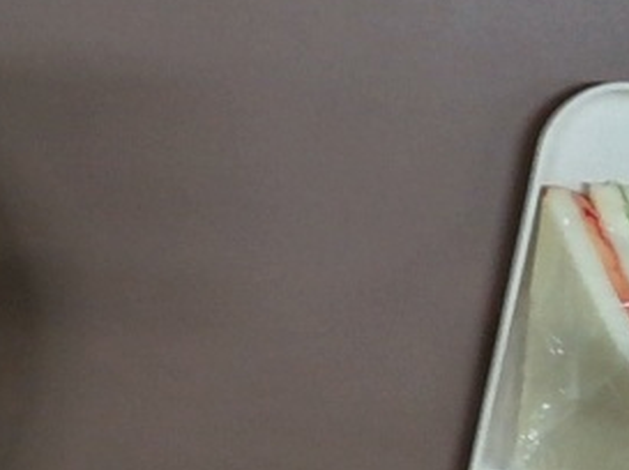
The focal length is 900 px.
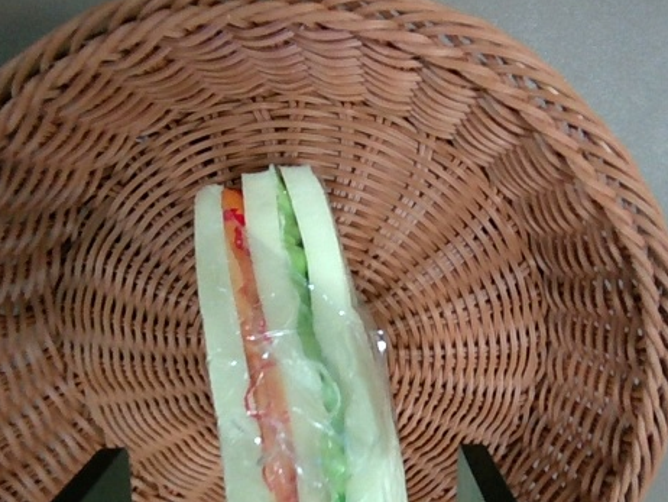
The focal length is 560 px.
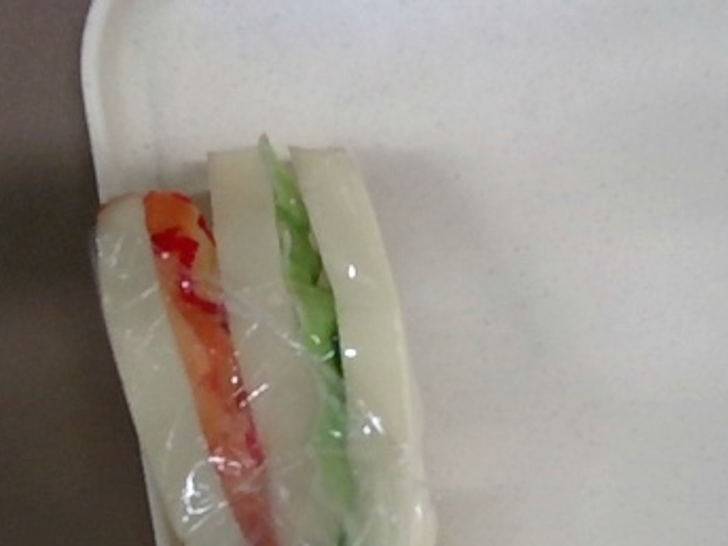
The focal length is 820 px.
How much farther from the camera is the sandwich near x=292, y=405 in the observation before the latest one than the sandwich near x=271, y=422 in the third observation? 4 centimeters
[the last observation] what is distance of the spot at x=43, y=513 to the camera 20 centimeters
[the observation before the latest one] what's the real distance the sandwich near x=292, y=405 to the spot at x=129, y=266 11 centimeters
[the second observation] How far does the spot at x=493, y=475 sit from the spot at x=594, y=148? 11 centimeters
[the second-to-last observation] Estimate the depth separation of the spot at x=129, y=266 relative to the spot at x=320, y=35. 7 centimeters
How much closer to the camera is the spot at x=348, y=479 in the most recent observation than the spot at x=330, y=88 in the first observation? 28 centimeters
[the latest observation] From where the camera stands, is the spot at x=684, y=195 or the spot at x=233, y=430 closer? the spot at x=233, y=430
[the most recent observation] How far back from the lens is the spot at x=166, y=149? 18 centimeters
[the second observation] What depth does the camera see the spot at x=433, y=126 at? 21 centimeters
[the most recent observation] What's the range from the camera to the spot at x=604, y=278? 20 centimeters
